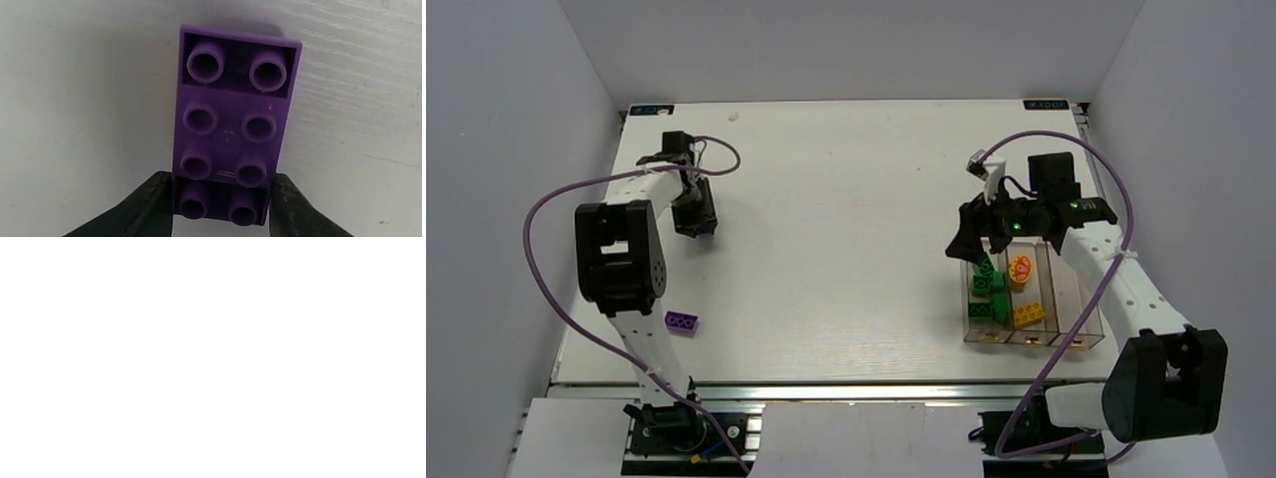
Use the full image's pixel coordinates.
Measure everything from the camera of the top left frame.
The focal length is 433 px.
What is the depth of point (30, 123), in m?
0.15
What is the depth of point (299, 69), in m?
0.14
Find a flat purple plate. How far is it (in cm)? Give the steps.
Position in the image: (235, 102)
Endpoints: (175, 120), (283, 135)
Apparent span = sqrt((283 - 175)^2 + (135 - 120)^2) = 109 px
Physical span: about 3.2 cm
Depth = focal length * physical span / apparent span = 433 * 3.2 / 109 = 12.7 cm
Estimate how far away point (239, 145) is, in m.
0.13
